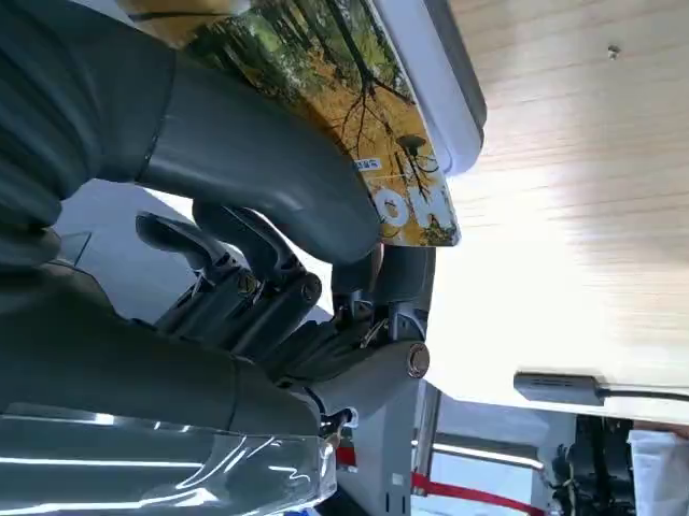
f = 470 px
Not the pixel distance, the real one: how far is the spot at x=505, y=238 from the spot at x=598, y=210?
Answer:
46 millimeters
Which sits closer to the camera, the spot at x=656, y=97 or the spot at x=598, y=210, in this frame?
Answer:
the spot at x=656, y=97
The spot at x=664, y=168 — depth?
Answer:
148 millimeters
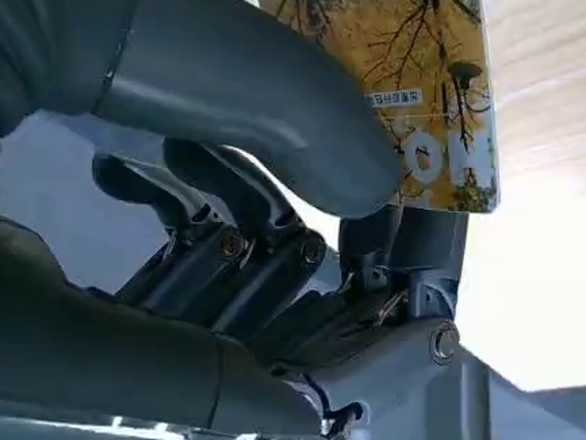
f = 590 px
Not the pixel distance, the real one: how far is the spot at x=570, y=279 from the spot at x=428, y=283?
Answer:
247 millimeters
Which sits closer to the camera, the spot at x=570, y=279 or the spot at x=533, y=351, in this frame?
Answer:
the spot at x=570, y=279
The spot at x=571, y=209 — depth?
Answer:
277 millimeters
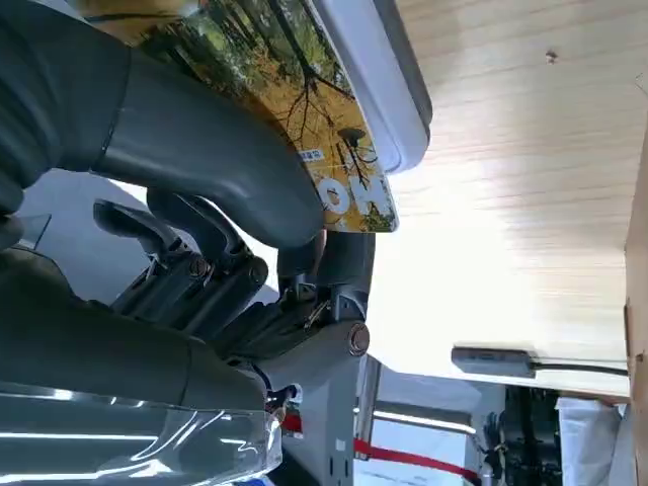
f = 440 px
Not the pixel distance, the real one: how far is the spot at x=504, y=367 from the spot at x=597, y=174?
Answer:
287 millimeters
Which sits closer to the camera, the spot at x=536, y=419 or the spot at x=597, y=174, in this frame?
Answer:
the spot at x=597, y=174
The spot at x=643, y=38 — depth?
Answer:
112 millimeters
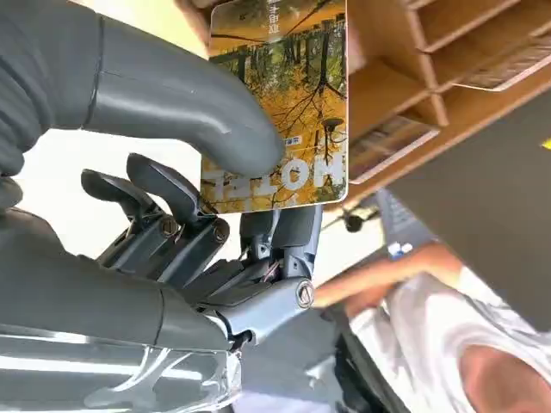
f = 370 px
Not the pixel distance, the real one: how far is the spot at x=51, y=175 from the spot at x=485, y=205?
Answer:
378 millimeters
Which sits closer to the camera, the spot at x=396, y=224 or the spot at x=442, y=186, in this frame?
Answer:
the spot at x=442, y=186
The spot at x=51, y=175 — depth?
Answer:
298 millimeters
